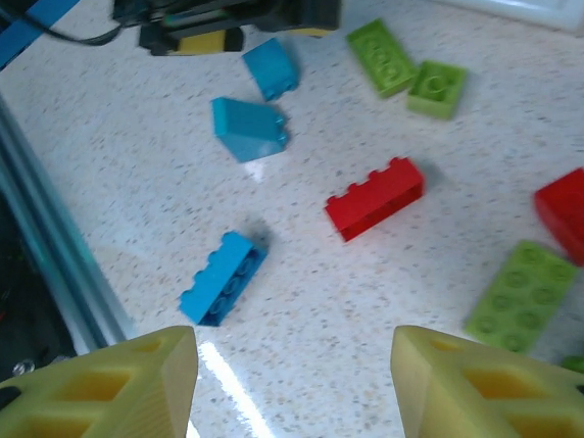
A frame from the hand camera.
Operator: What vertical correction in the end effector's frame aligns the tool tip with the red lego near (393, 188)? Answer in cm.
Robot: 3.3 down
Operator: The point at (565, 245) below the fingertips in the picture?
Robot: No.
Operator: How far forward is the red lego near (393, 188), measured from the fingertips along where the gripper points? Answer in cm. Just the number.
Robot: 15.8
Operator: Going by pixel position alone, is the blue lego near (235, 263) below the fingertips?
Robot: No.
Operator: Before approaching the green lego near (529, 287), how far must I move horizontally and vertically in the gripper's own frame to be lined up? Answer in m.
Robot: 0.133 right, 0.071 down
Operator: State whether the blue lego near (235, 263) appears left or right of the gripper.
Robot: left
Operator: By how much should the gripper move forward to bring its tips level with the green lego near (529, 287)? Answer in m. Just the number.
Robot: 0.108
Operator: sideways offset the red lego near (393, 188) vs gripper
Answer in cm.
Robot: 6.4 right
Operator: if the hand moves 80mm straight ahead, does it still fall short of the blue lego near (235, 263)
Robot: Yes.
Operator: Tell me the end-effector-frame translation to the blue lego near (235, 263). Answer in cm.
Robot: 3.6 left, 8.3 down, 14.7 forward
